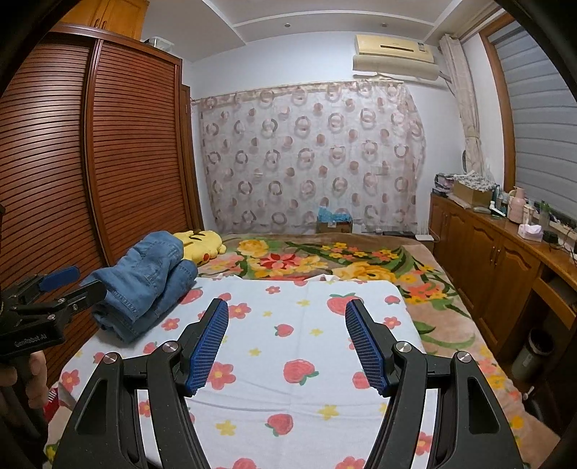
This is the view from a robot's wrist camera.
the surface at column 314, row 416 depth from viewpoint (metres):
0.269
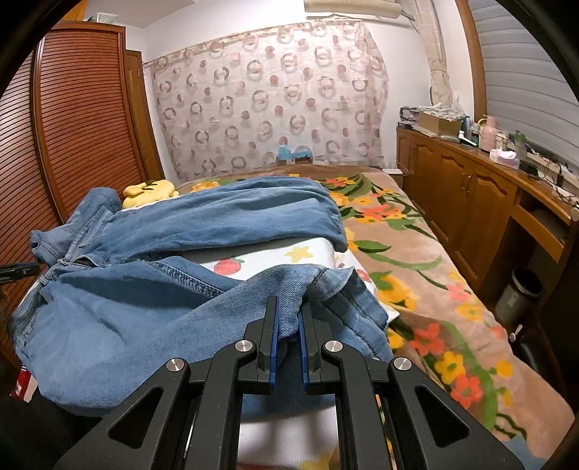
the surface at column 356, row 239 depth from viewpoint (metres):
0.687
